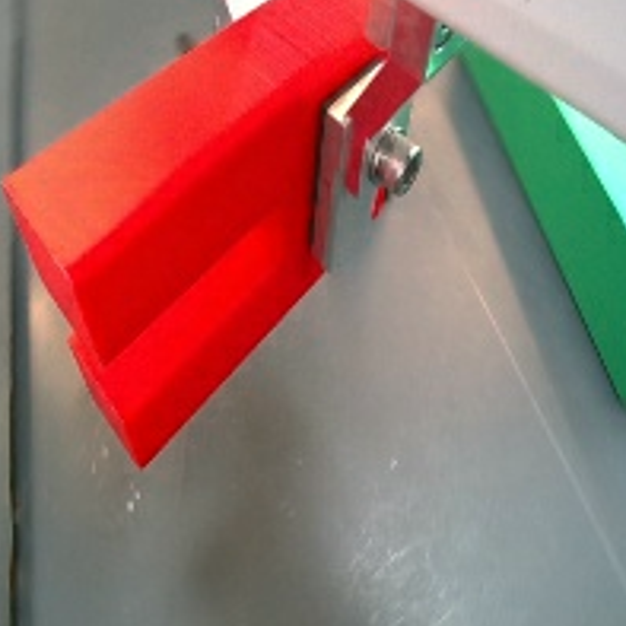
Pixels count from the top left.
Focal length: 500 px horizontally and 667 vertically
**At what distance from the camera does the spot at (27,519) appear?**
0.218 m

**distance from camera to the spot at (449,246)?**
0.299 m

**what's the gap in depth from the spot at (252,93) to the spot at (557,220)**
0.183 m

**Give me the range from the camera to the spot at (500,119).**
0.334 m

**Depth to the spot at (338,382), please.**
0.256 m

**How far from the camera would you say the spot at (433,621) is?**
0.211 m

